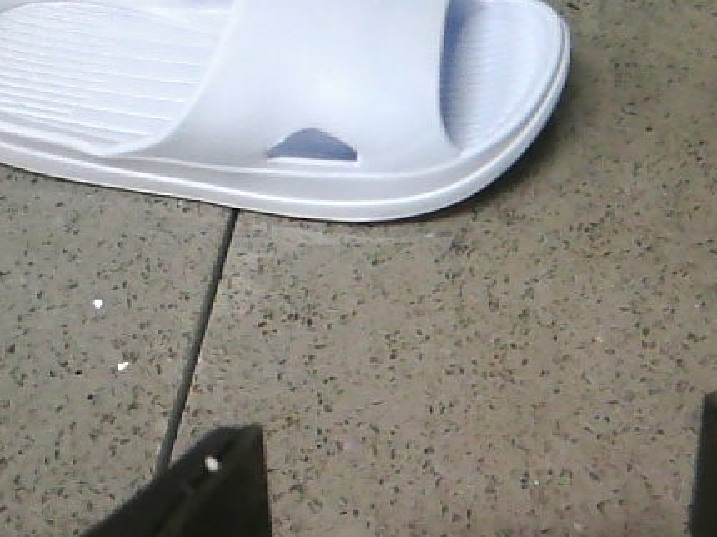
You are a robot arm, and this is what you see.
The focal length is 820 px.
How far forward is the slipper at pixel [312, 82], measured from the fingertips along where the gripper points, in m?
0.183 meters

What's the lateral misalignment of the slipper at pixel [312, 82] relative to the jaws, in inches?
left by 2.2 inches

